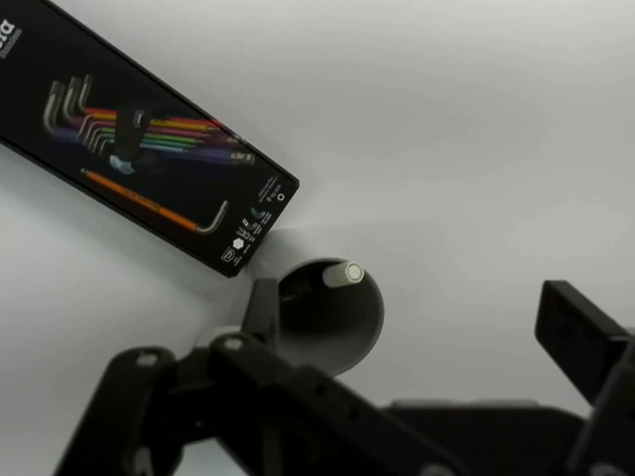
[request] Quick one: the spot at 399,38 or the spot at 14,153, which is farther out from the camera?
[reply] spot at 399,38
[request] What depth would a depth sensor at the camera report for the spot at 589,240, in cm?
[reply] 51.7
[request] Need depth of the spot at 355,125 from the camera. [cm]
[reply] 41.9
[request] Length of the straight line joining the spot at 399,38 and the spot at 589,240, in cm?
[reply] 30.0
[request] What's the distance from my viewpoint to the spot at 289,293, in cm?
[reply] 38.3
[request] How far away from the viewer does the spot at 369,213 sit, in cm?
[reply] 44.2
